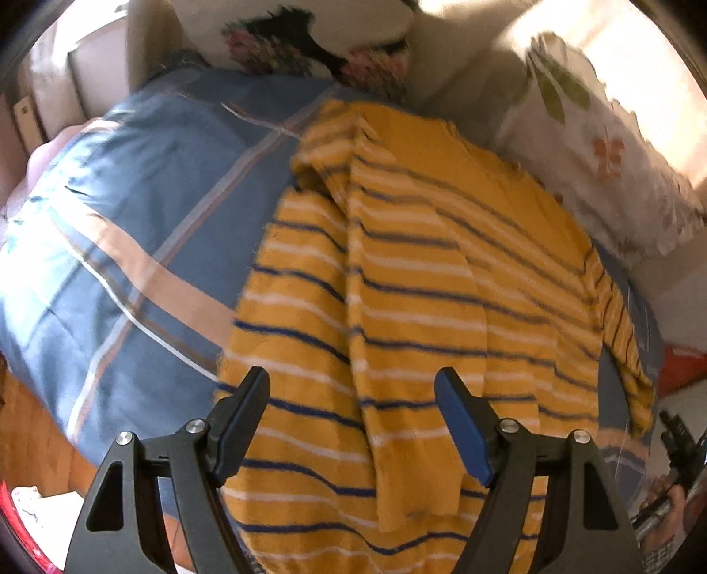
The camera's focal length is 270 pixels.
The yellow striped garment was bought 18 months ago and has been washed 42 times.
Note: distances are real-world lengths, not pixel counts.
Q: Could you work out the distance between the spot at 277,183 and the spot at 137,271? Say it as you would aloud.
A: five inches
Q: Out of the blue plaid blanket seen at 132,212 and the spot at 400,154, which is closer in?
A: the blue plaid blanket seen at 132,212
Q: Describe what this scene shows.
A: A mustard-yellow garment with dark blue and pale stripes is spread out on a bed with a blue sheet. Pillows with floral prints lie along the far side, and the black jaws of a gripper reach in from the bottom. At the right edge, part of a hand can be seen holding a dark device.
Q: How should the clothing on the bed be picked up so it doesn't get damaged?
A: Pinch the fabric gently and lift slowly.
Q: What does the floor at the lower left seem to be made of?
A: It seems to be made of wood or a wood-look material.
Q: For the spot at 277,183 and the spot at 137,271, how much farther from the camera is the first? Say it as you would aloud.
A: two inches
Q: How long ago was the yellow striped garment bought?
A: It was bought 18 months ago.
